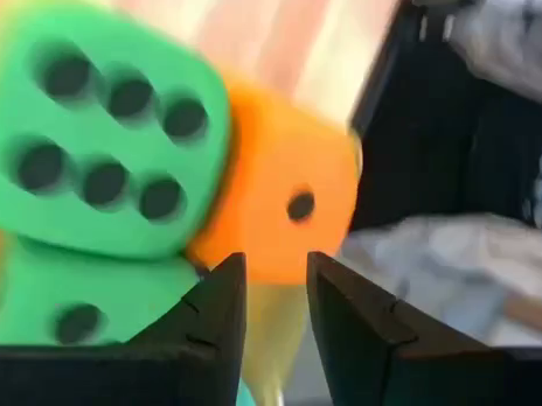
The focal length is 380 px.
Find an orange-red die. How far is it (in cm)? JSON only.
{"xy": [277, 208], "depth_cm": 16.8}
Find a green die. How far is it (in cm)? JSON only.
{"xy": [96, 144], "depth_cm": 11.9}
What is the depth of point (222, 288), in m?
0.08
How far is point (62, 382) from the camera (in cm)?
3.5
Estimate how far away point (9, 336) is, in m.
0.13
